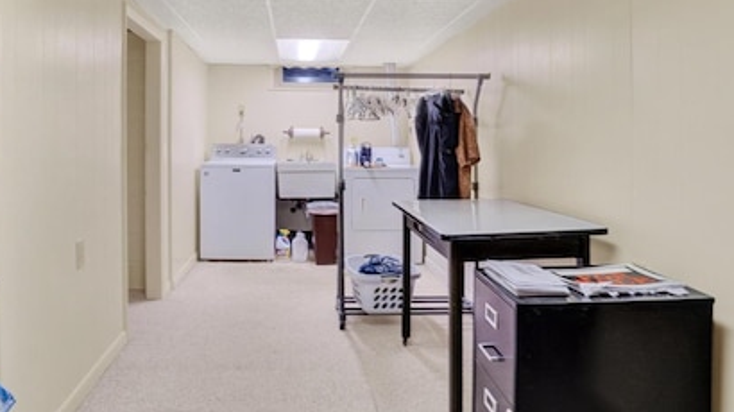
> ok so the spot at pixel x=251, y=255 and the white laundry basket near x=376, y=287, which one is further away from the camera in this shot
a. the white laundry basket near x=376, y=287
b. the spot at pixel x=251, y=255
b
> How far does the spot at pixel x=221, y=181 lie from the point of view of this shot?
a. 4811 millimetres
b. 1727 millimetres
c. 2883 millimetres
a
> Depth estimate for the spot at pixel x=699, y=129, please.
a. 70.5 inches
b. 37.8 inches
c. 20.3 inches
a
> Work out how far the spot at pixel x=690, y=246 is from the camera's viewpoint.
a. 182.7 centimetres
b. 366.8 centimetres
a
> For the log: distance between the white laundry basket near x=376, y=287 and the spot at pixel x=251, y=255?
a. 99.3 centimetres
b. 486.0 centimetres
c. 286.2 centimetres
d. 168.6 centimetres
d
